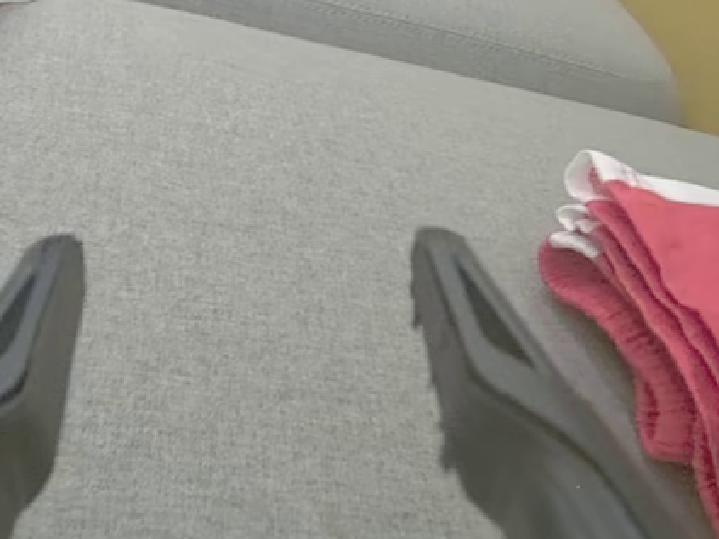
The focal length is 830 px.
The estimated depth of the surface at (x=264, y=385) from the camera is 9.5 inches.
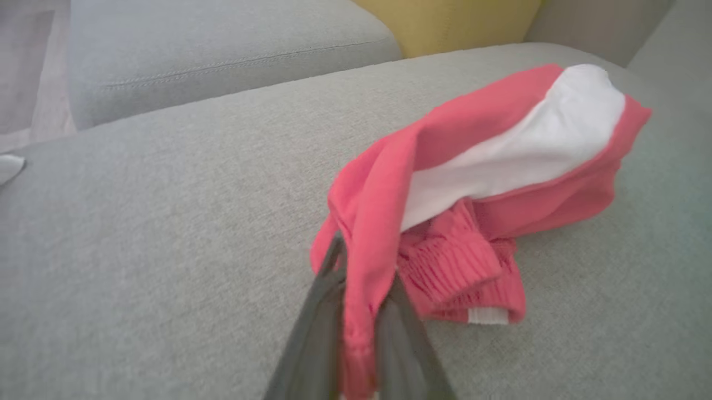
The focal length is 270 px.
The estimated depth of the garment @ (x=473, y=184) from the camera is 4.0 inches.
